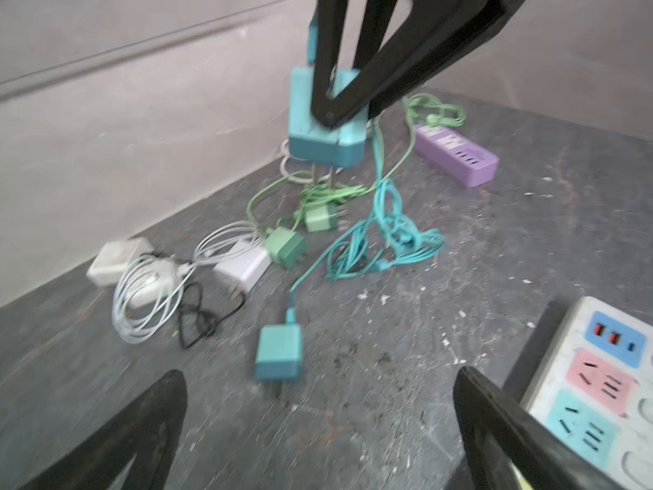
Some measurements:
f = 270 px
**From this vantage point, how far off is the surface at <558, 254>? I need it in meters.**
0.325 m

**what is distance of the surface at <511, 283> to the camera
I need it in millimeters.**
310 mm

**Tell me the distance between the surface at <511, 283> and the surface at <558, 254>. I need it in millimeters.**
74 mm

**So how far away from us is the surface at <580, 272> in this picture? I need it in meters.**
0.308 m

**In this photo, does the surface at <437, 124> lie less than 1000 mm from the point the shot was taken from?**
yes

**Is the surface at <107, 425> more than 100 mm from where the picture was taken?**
no

